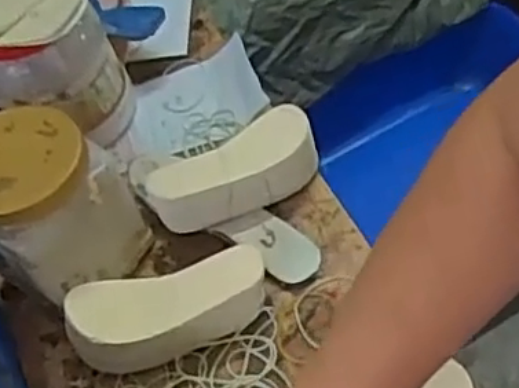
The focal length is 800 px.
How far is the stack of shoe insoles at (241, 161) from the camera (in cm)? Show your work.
Opposite edges: (155, 214), (312, 132)
Actual size ≈ 18.0 cm
Apparent size = √((312 − 155)² + (214 − 132)²) = 177 px
Distance = focal length × actual size / apparent size = 800 × 18.0 / 177 = 81.4 cm
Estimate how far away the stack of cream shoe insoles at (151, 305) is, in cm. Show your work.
Opposite edges: (68, 338), (264, 288)
Actual size ≈ 18.5 cm
Apparent size = √((264 − 68)² + (338 − 288)²) = 202 px
Distance = focal length × actual size / apparent size = 800 × 18.5 / 202 = 73.3 cm
